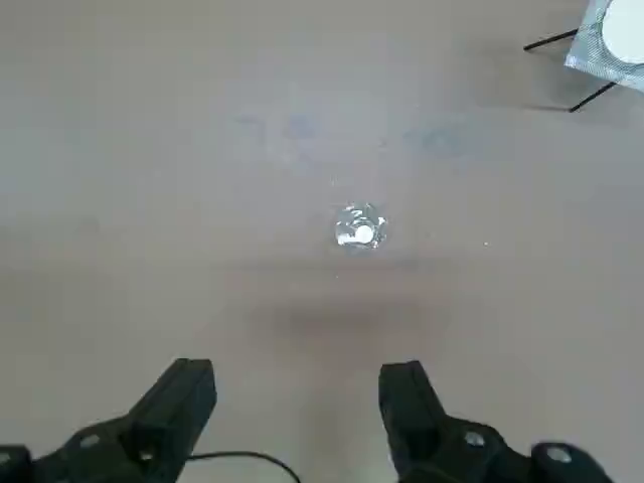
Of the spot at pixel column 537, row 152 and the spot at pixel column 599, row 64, the spot at pixel column 599, row 64 is higher.
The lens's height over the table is 23.6 in.
